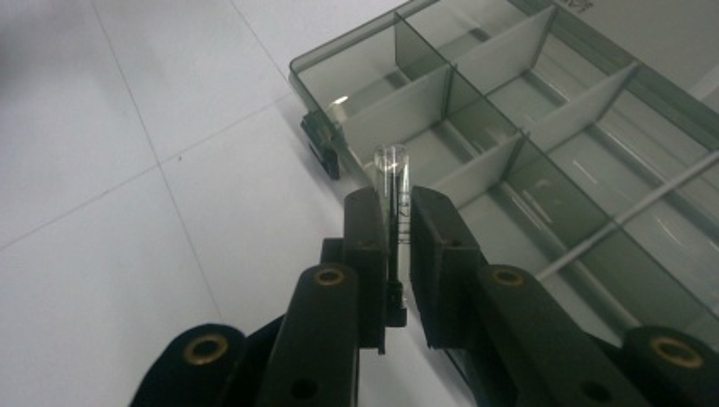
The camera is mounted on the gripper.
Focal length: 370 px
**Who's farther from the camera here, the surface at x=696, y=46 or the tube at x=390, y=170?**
Between the surface at x=696, y=46 and the tube at x=390, y=170, the more distant from the lens is the surface at x=696, y=46.

